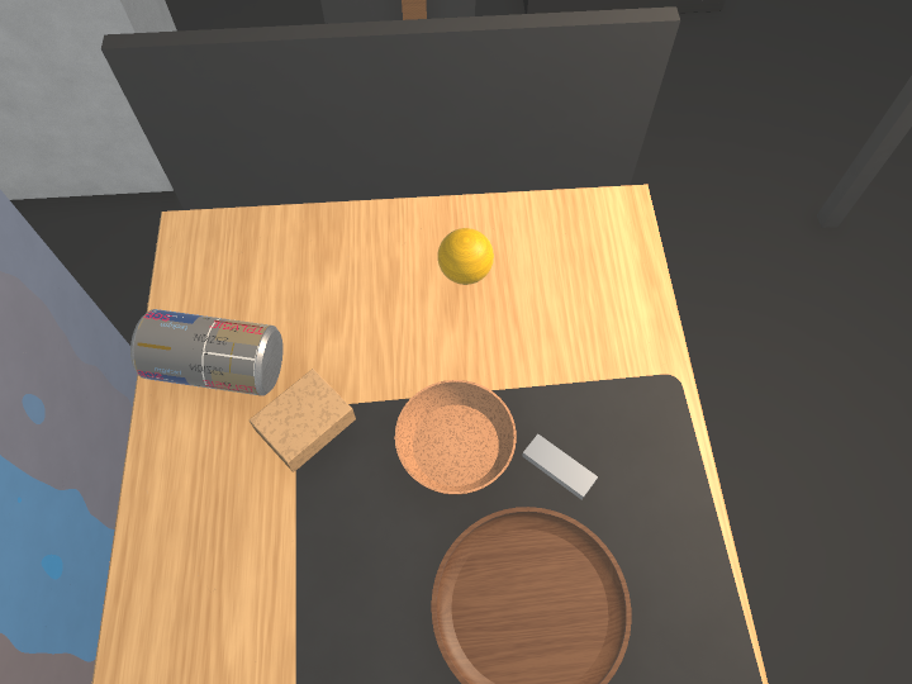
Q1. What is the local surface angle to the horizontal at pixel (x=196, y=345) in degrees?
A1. 16

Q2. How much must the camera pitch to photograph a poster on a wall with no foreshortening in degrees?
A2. 62

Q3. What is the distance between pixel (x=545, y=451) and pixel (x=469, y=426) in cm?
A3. 7.3

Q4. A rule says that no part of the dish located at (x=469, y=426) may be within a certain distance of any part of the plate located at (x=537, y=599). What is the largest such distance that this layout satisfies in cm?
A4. 2.3

